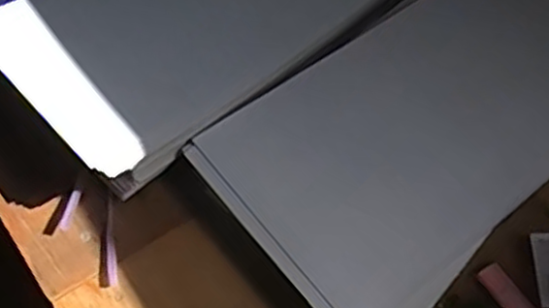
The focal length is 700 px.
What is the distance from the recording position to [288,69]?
0.674 m

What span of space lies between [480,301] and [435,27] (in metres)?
0.289

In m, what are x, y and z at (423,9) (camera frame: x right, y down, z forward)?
(0.155, -0.151, 0.718)

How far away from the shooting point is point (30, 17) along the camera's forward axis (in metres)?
0.688

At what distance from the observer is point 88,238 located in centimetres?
62.8

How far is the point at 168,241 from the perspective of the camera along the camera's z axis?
627 mm

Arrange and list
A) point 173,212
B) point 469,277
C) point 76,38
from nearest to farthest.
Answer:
1. point 469,277
2. point 173,212
3. point 76,38

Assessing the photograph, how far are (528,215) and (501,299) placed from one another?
8.8 cm

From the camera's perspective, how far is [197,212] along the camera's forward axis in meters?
0.630

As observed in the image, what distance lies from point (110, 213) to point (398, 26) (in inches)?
13.22

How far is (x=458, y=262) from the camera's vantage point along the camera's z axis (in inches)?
22.37

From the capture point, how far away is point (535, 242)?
59.3cm

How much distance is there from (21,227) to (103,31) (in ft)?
1.041

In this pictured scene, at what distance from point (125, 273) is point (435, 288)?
0.871ft

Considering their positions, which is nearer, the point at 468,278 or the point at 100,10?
the point at 468,278

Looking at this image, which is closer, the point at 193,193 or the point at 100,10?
the point at 193,193

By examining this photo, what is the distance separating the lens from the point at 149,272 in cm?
61.9

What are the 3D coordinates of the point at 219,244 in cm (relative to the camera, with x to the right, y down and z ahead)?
(-4.8, 8.0, 61.6)

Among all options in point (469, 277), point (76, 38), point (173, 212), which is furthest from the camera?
point (76, 38)

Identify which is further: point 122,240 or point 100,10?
point 100,10

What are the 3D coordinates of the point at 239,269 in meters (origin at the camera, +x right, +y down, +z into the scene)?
(-0.030, 0.100, 0.605)

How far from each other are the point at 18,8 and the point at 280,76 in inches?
9.87

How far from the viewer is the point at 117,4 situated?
87.3 cm
